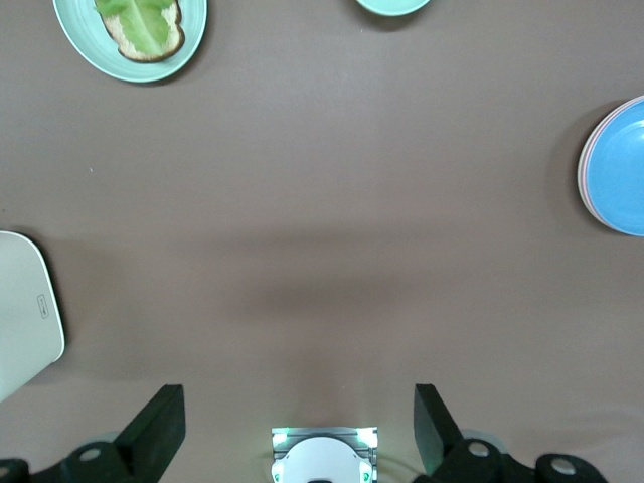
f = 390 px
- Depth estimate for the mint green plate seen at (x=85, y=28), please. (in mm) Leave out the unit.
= 521
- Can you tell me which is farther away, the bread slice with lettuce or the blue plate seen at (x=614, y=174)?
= blue plate
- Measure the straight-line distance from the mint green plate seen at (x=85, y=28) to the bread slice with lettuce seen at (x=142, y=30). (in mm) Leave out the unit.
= 97
